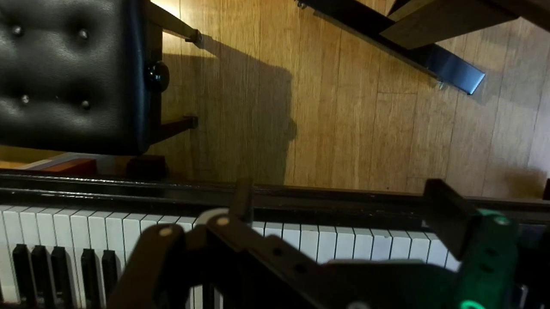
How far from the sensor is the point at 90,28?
0.66 metres

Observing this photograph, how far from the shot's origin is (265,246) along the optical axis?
9.3 cm

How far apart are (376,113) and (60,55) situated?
0.92 meters

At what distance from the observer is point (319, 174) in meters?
1.16

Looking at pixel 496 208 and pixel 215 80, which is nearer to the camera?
pixel 496 208

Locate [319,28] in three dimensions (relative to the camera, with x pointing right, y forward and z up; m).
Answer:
(0.142, 1.066, 0.432)

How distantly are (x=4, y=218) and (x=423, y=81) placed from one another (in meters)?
1.13

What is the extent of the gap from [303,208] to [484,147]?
0.97 meters

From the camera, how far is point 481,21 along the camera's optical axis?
1.753ft

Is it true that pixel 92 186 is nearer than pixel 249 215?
No

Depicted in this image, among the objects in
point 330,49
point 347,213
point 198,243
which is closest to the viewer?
point 198,243

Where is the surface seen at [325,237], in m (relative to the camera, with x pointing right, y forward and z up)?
(0.062, 0.406, -0.106)

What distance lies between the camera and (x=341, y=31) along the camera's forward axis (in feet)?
3.49

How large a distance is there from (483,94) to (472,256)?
119.4 cm

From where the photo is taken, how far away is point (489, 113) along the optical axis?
1.08 meters

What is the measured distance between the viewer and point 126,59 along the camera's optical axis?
26.14 inches

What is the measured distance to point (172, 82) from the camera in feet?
3.71

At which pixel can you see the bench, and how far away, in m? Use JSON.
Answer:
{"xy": [72, 77], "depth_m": 0.680}
